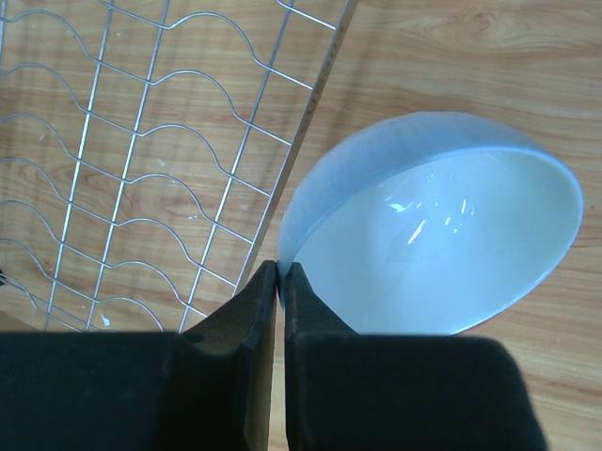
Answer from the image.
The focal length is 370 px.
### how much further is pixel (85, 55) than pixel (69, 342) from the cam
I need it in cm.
27.9 cm behind.

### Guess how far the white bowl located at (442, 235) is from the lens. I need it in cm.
Its depth is about 18.1 cm.

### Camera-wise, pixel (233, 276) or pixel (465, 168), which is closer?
It's pixel (465, 168).

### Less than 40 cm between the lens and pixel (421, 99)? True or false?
true

